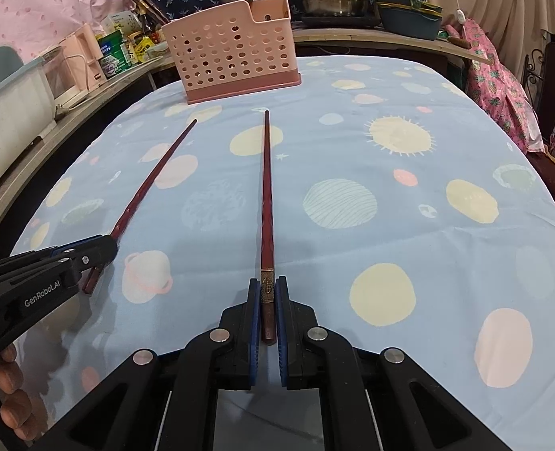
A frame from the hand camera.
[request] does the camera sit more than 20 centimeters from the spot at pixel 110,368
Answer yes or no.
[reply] No.
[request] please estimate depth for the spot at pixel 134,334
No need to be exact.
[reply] 12 centimeters.
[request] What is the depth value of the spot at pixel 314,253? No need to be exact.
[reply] 14 centimeters.
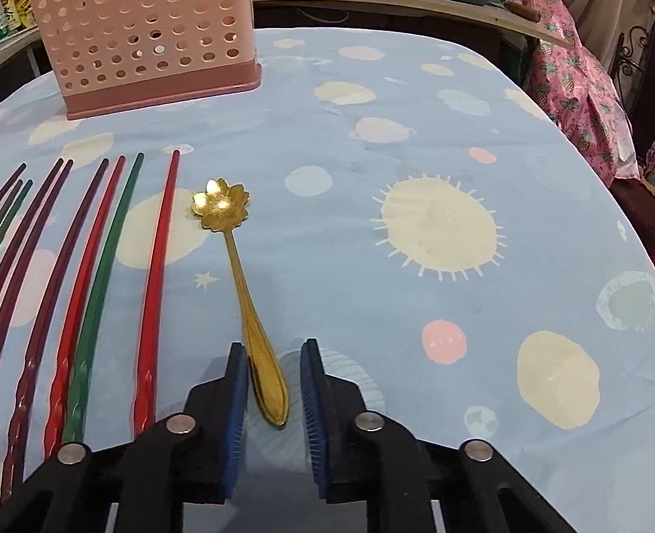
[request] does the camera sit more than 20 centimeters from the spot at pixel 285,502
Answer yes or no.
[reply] No.
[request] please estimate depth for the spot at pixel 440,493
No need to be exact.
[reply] 7 centimeters.
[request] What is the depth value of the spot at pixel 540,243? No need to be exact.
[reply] 17 centimeters.
